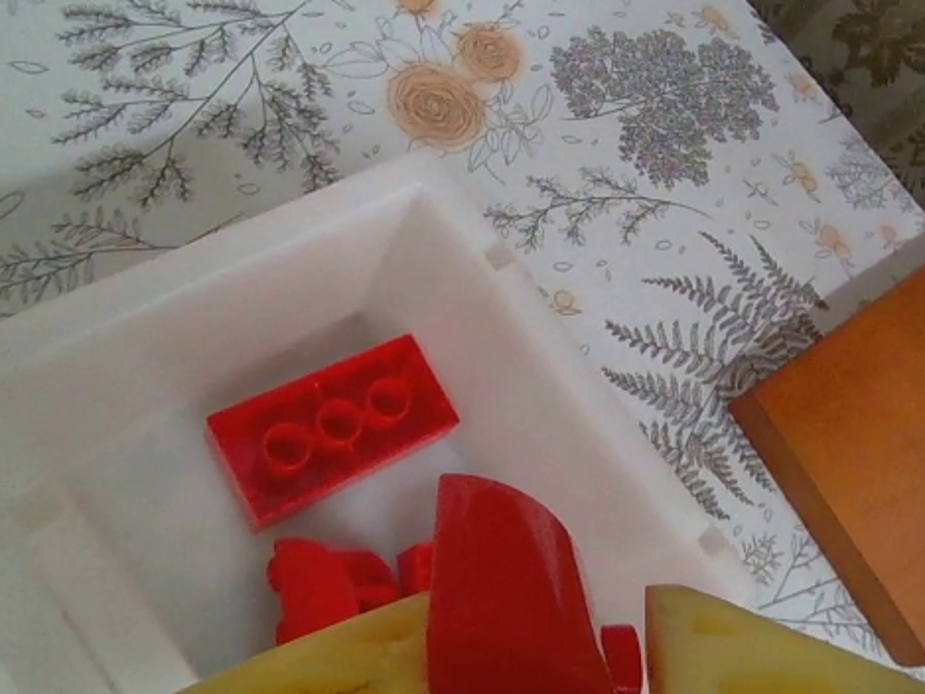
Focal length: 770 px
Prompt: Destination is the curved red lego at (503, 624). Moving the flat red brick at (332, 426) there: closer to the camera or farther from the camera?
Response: closer

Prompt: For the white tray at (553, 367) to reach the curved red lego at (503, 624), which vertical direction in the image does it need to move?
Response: down

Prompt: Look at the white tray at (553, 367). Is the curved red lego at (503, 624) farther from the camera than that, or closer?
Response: closer

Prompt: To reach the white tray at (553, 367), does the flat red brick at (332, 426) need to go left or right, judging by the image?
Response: right

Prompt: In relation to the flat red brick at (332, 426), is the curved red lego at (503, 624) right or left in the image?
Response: right

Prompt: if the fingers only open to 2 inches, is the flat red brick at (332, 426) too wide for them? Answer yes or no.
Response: no

